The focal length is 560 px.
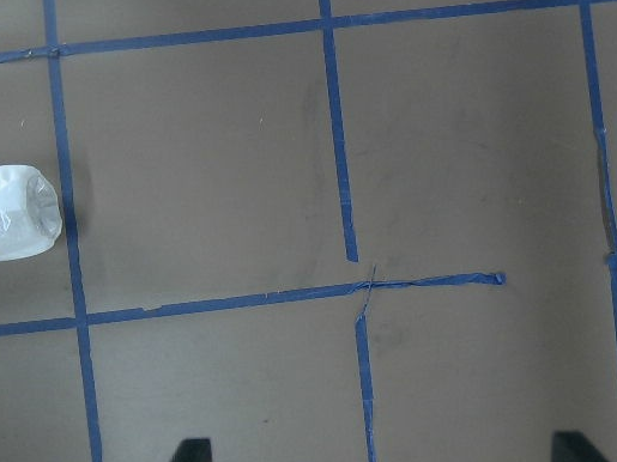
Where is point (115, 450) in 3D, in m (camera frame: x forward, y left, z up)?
(0.493, 0.170, -0.194)

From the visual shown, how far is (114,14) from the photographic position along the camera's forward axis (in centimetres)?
50.1

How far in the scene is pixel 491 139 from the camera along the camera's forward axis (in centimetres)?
49.6

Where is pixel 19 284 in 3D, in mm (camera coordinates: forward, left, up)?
(498, 252, -47)

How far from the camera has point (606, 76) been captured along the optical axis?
0.496 metres

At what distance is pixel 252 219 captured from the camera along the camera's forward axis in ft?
1.629

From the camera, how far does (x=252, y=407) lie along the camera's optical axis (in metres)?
0.493

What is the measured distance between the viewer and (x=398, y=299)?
19.44 inches

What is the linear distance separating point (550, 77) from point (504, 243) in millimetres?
156

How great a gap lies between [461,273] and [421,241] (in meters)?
0.047

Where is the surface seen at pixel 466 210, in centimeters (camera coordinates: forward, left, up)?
(49.5, -14.2, 1.9)

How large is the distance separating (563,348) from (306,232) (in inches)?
10.09

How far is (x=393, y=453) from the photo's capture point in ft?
1.611

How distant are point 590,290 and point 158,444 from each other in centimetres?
41.1

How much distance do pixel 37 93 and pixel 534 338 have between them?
0.491 meters

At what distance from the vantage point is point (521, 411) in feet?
1.609

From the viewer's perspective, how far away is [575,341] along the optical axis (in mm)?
491

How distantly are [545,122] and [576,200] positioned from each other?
76 mm
